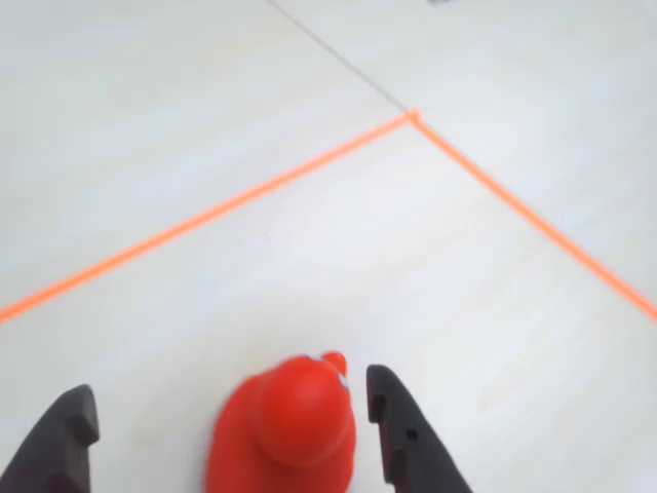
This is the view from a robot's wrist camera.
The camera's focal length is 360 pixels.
The range from the camera to the spot at pixel (104, 301) is 22.4cm.
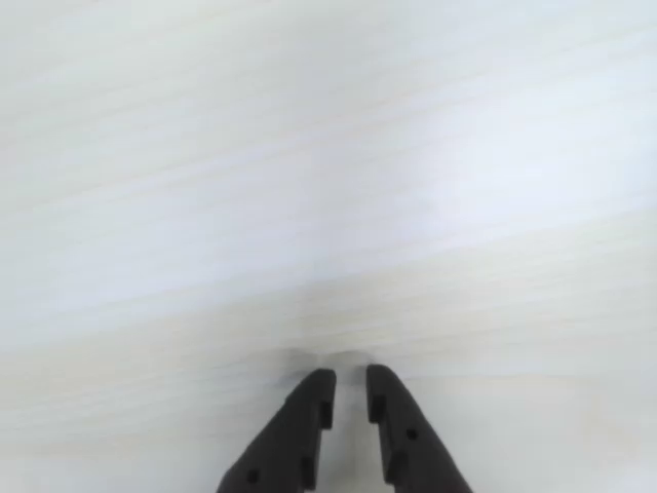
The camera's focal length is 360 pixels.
The range from the camera to the spot at pixel (623, 348) is 11.7cm.
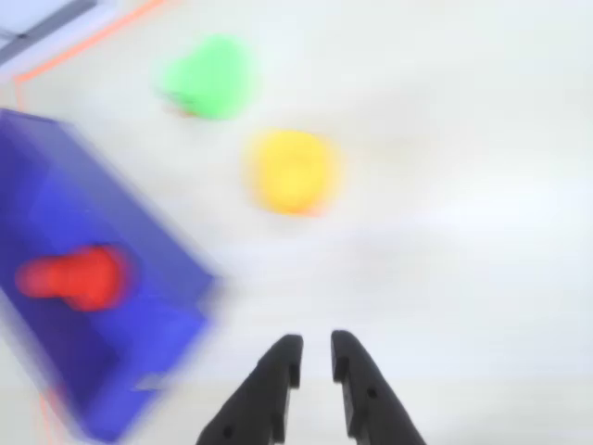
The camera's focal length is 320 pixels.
The range from the camera to the spot at pixel (402, 348) is 19.8cm.
